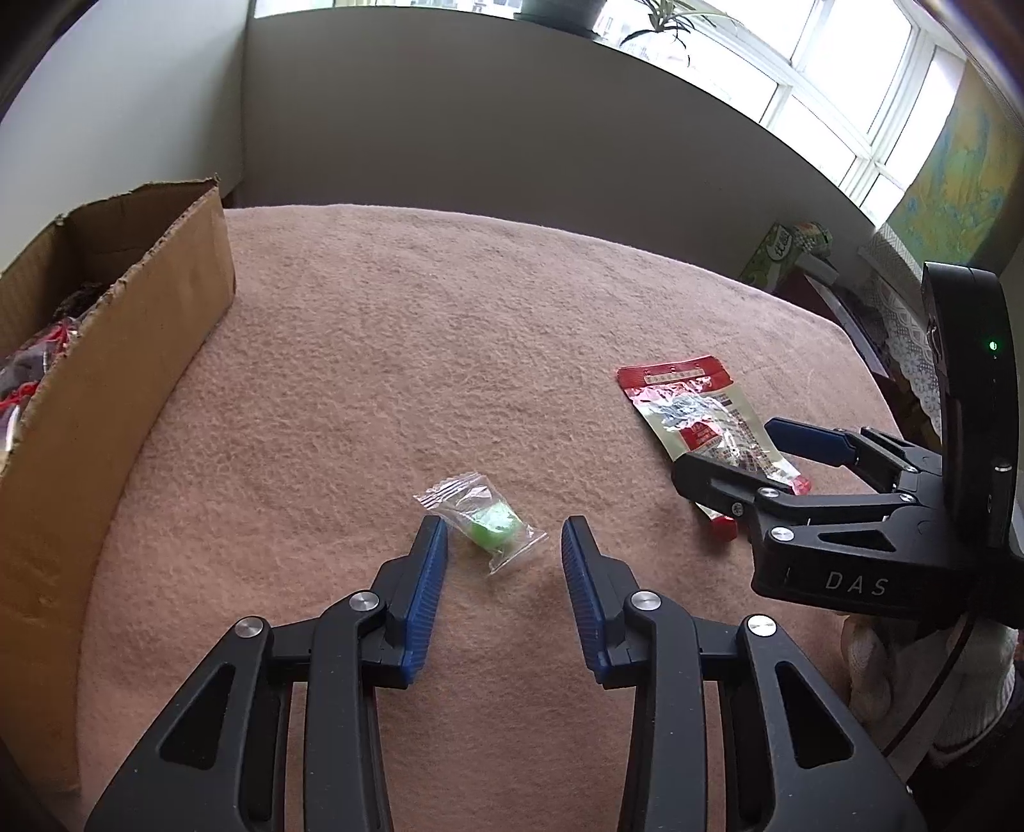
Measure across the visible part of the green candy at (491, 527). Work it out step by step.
Real span ≈ 3.7 cm
Opposite edges: (444, 480), (520, 556)
Apparent span = √((520 − 444)² + (556 − 480)²) = 107 px
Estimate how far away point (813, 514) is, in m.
0.09
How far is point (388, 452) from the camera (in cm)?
13.7
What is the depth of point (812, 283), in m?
0.63
